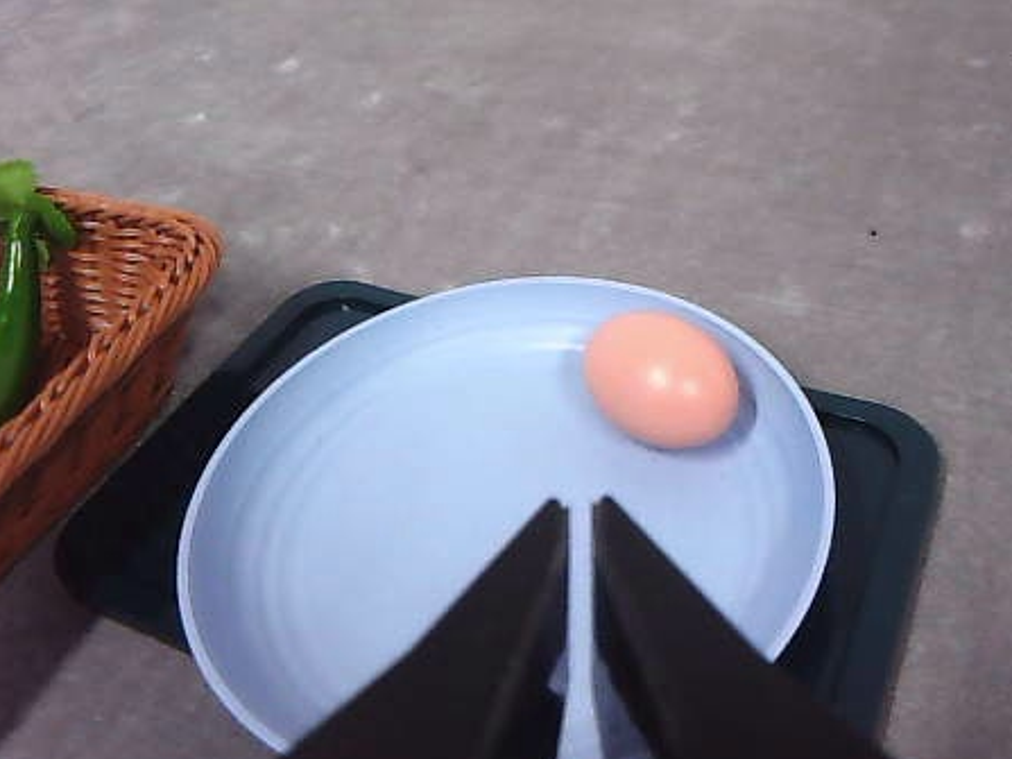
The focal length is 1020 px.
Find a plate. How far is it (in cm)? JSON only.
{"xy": [388, 465], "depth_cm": 35.6}
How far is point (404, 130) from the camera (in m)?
0.552
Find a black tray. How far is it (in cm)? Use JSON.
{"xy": [116, 547], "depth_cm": 34.3}
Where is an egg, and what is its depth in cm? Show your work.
Pixel: (659, 374)
Edges: (585, 379), (736, 379)
Size in pixels = 736 - 585 = 151 px
Real size: about 5.1 cm
Depth = focal length * real size / size in pixels = 1020 * 5.1 / 151 = 34.5 cm
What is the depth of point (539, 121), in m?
0.545
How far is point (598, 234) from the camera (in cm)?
46.1
